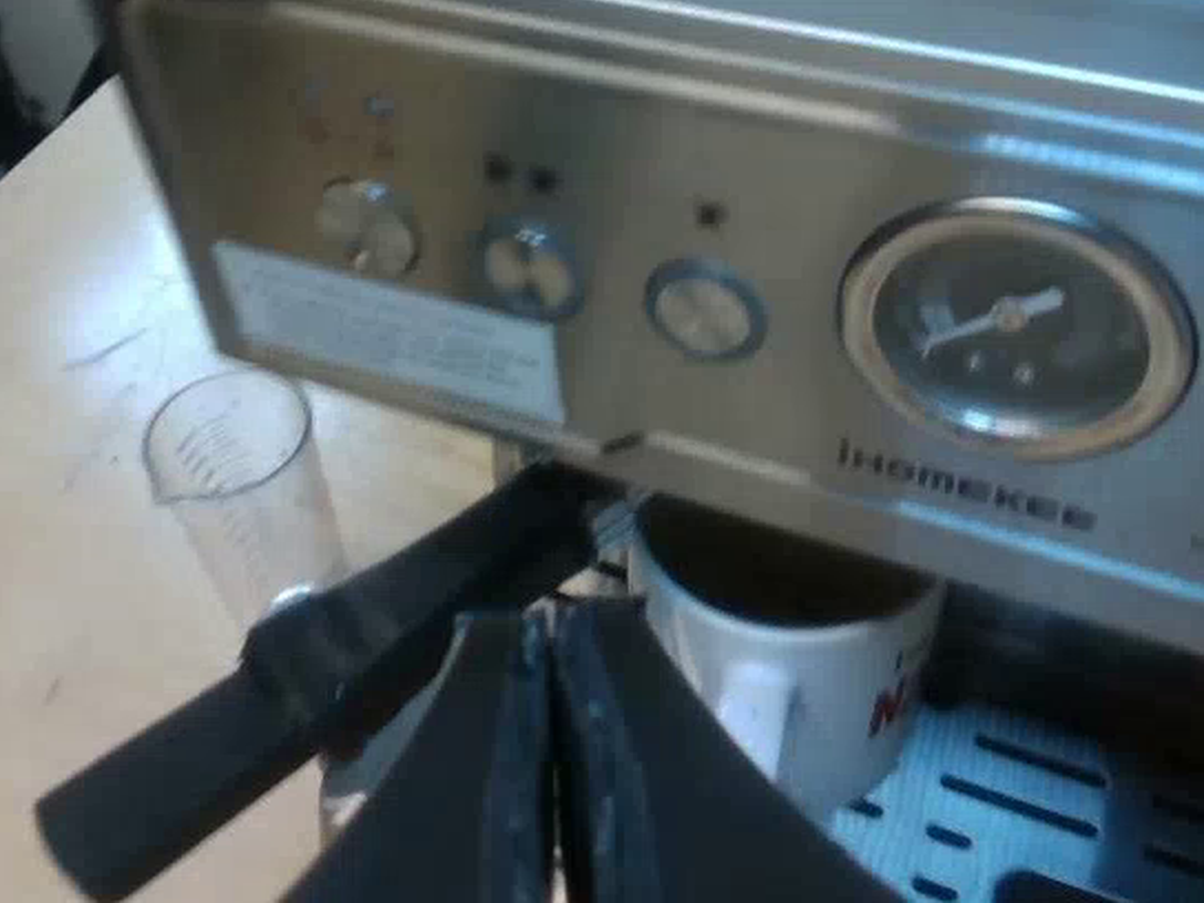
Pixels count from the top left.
Query: Where would the white mug land, bottom or top, once the image is given a quarter-turn clockwise?
Result: Bottom
Query: Coming at the small round button at (702, 306) from the side opposite the round gauge: is that the right or left in the camera image?
Result: Left
Query: Moving straight at a fixed speed, which of the round gauge or the white mug would take the camera fewer seconds to touch?
Result: The round gauge
Query: Suppose a depth-based mist overlay is applied to the picture. Which of the small round button at (702, 306) or the white mug would be hidden more by the mist?
Result: The white mug
Query: A vertical partition drawn in the image halfway between the small round button at (702, 306) and the round gauge splits the picture in two. Which part holds the round gauge: left or right?
Result: Right
Query: Taking image rows numbered from the bottom, is the row of the white mug minus the row of the small round button at (702, 306) negative or positive?
Result: Negative
